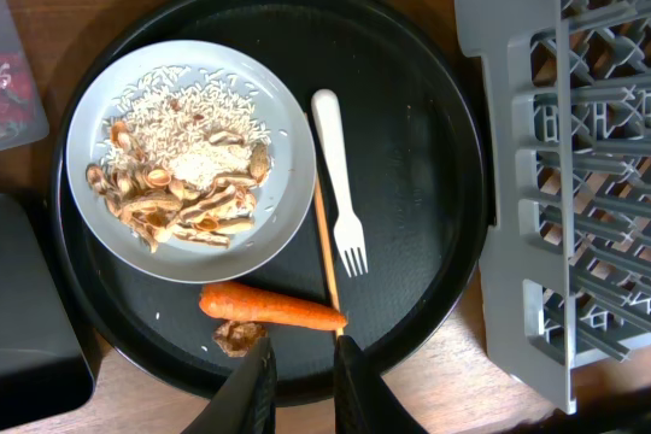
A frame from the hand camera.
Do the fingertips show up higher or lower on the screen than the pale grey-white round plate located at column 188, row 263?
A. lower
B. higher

A.

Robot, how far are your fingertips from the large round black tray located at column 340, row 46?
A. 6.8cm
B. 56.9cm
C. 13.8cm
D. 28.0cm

D.

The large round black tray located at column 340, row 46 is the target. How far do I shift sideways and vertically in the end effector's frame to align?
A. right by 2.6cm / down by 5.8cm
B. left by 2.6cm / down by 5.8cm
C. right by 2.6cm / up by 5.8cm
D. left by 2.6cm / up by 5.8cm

C.

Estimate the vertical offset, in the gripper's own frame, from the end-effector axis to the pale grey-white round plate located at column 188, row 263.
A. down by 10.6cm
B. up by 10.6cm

A.

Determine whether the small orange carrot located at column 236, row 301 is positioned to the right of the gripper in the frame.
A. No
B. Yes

A.

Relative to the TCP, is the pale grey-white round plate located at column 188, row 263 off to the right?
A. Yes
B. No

B.

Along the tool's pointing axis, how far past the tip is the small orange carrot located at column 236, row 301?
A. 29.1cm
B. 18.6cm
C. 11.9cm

B.

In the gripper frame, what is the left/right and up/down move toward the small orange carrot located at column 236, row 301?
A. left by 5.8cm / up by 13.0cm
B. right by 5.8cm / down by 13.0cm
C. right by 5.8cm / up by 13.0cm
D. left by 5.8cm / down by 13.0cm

D.

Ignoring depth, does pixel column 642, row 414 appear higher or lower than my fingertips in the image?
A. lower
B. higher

A.

